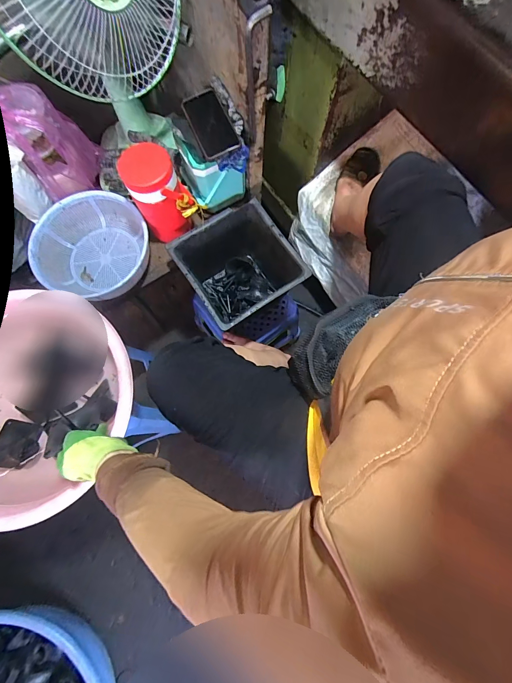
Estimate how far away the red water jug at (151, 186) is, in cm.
71.0
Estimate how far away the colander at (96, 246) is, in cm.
74.8
